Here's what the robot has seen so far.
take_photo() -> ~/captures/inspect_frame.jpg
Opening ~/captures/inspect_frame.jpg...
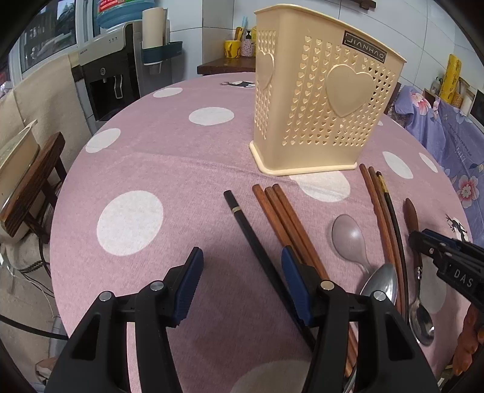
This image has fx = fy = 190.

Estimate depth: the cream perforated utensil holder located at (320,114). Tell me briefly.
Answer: Depth: 135 mm.
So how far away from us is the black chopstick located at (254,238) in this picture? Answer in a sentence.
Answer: I'd say 137 mm.
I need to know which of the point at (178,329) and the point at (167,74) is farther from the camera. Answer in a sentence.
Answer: The point at (167,74) is deeper.
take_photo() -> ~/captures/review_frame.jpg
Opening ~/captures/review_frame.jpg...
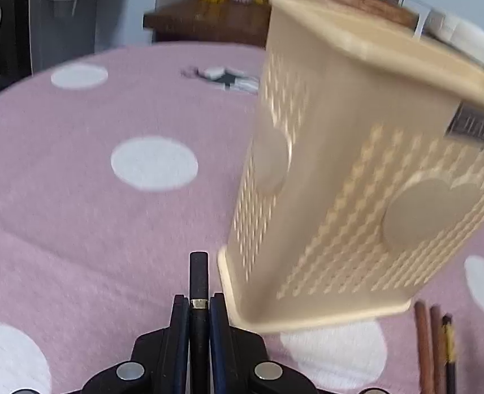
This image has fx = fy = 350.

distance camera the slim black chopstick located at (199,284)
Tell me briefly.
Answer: 124 mm or so.
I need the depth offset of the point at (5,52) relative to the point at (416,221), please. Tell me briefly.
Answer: 409 mm.
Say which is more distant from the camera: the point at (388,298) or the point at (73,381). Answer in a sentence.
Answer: The point at (388,298) is further.
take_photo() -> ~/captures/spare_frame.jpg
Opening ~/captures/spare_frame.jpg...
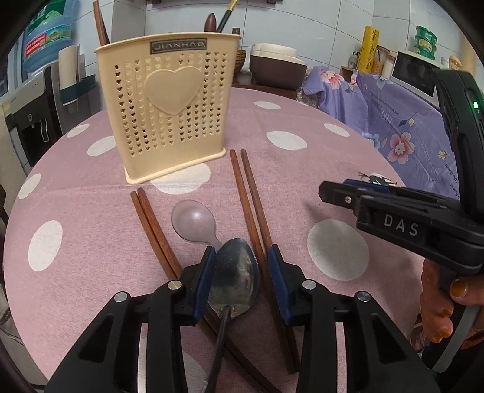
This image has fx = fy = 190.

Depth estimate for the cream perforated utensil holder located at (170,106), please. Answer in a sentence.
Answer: The cream perforated utensil holder located at (170,106) sits about 151 mm away.
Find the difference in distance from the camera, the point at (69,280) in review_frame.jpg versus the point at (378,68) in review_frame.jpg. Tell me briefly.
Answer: Close to 96 mm.
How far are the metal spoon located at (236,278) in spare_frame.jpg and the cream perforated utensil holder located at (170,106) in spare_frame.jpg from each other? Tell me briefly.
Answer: Estimated: 160 mm.
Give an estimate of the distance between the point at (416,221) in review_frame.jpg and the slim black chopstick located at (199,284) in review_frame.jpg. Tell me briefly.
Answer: Looks like 93 mm.
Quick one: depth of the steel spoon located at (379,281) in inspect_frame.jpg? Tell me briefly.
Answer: Somewhere near 99 mm.
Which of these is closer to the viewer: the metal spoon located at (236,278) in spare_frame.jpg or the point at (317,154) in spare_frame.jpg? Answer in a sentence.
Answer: The metal spoon located at (236,278) in spare_frame.jpg is nearer.
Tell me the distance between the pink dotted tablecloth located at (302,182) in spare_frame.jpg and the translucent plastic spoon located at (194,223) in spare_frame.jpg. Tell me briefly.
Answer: roughly 138 mm
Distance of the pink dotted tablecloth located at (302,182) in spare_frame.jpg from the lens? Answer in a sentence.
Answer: Its depth is about 217 mm.
